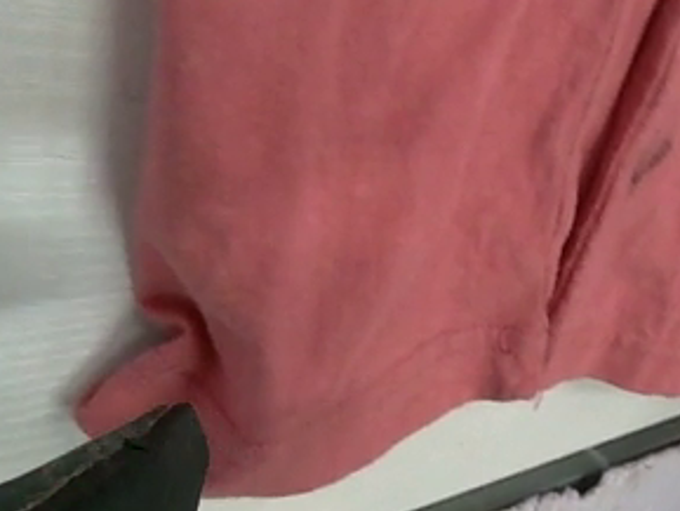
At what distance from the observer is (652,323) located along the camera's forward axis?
10.40 inches

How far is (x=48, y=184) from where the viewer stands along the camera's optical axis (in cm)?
16.3

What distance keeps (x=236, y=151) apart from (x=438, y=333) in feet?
0.244

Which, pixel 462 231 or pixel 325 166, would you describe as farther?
pixel 462 231

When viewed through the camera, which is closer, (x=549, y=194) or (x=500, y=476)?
(x=549, y=194)

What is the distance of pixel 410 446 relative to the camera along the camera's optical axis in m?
0.259

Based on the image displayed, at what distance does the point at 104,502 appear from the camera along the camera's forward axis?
4.64 inches

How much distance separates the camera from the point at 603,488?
33.5cm

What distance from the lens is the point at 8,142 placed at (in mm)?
156

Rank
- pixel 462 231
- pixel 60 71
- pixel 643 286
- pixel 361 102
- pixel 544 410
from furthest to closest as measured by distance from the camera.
pixel 544 410
pixel 643 286
pixel 462 231
pixel 361 102
pixel 60 71

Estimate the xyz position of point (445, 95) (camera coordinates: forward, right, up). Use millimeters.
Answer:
(192, 22, 33)

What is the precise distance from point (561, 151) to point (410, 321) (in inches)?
2.08

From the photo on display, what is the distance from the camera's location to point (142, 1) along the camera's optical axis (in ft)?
0.510

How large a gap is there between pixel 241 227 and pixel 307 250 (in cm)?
1.3

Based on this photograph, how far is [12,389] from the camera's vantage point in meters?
0.180

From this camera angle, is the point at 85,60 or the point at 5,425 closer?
the point at 85,60

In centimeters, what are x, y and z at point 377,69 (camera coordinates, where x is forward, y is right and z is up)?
(17.7, 0.8, 3.5)

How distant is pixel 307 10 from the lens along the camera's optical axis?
15.9cm

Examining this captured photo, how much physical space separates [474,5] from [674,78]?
0.063 meters

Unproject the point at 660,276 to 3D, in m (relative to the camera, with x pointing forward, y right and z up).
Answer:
(0.255, 0.092, -0.006)

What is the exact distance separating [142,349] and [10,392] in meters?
0.025

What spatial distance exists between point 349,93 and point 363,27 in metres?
0.012

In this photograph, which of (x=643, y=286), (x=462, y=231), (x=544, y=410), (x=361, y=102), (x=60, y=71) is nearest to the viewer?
(x=60, y=71)
